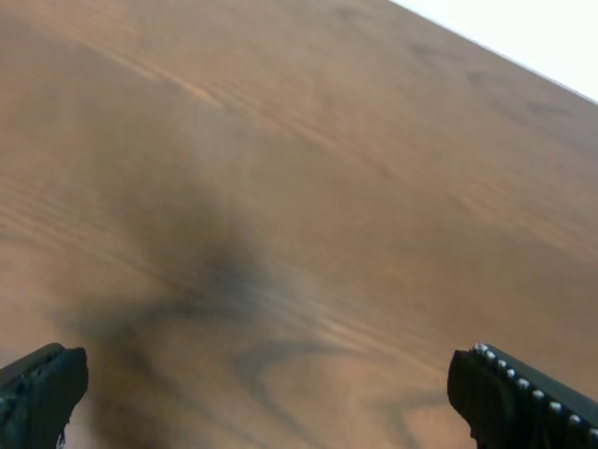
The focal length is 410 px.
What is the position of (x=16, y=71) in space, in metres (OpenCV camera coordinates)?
(-0.224, -0.121, 0.304)

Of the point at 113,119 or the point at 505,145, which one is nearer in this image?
the point at 113,119

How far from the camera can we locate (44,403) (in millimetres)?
81

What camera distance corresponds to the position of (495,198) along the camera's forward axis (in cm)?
45.4

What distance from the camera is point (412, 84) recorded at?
0.502 meters

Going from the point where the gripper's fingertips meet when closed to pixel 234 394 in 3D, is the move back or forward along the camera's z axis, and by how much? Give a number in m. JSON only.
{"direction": "forward", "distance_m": 0.160}

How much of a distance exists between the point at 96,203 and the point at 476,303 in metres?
0.326

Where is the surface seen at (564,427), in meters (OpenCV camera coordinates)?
(0.043, 0.033, 0.068)

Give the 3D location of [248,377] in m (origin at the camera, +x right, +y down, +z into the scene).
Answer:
(-0.033, 0.100, 0.263)

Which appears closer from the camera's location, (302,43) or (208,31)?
(208,31)

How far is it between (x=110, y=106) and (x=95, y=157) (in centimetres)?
5.4

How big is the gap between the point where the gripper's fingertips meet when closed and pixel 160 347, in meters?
0.181

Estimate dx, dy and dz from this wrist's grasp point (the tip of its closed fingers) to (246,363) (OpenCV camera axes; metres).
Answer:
(-0.028, 0.058, 0.172)

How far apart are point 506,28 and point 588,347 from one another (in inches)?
17.71

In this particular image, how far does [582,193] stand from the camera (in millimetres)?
526

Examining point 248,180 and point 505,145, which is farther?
point 505,145

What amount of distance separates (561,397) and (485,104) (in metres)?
0.545

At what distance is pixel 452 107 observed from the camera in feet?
1.674

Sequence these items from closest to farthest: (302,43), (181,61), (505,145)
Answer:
(181,61)
(302,43)
(505,145)

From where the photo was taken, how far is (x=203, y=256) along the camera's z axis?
11.45 inches

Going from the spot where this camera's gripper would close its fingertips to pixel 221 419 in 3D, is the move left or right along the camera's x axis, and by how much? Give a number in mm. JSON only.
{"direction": "left", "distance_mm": 40}

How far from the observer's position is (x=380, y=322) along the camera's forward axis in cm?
32.2

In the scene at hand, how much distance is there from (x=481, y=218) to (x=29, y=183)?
40.8 cm

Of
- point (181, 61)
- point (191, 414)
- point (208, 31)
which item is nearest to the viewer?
point (191, 414)

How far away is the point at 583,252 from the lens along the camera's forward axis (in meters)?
0.467

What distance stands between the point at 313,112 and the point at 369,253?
0.156 m

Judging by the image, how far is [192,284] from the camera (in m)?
0.277
